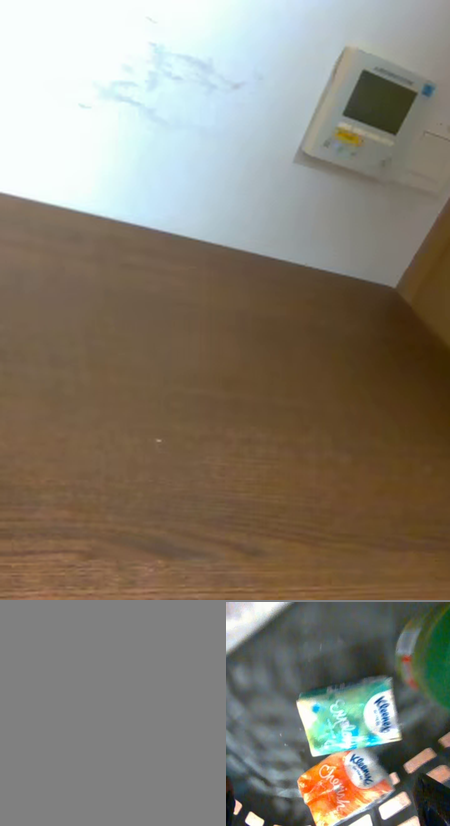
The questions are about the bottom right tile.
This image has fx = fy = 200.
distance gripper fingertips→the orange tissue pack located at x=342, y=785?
Distance from the claw tips to the orange tissue pack located at x=342, y=785 is estimated at 8.3cm.
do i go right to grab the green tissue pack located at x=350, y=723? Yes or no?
yes
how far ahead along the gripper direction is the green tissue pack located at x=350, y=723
The approach depth from the fingertips to the green tissue pack located at x=350, y=723 is about 6.7cm.
